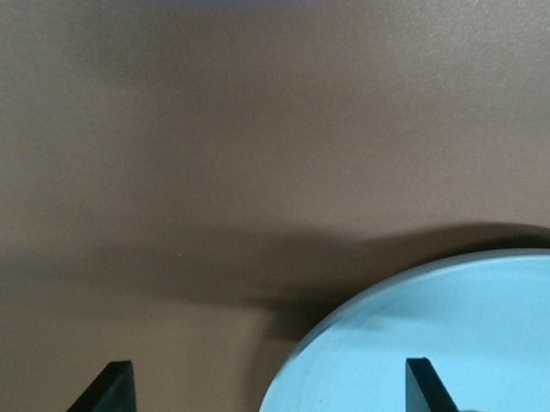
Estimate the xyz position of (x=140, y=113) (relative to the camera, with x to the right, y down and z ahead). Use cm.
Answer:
(-4.6, -3.2, 15.9)

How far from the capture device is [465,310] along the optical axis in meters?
0.176

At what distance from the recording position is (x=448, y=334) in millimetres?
182

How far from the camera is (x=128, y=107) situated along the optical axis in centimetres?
15.9

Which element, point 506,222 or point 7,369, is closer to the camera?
point 506,222

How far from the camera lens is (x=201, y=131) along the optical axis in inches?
6.29

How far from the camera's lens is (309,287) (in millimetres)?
182

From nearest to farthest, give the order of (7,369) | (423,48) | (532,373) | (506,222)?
(423,48) < (506,222) < (532,373) < (7,369)

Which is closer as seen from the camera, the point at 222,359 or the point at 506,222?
the point at 506,222

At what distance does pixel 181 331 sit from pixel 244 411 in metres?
0.051

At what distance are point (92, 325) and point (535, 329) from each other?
18.3 cm

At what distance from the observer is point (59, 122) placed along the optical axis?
0.538 ft

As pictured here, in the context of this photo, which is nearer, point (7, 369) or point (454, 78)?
point (454, 78)

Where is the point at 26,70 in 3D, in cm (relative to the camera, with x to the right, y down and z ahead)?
(-8.3, -4.5, 15.7)

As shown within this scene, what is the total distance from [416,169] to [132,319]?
0.131 metres

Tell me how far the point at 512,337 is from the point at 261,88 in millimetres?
139

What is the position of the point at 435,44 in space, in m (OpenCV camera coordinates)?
(0.050, -0.050, 0.139)

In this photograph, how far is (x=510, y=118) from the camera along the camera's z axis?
14.6cm

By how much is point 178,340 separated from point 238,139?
0.309 feet

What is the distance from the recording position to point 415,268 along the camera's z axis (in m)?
0.158

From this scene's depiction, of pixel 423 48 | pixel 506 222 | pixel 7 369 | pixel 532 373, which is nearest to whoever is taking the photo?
pixel 423 48

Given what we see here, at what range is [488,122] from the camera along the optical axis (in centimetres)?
14.7

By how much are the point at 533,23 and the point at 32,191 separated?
7.14 inches
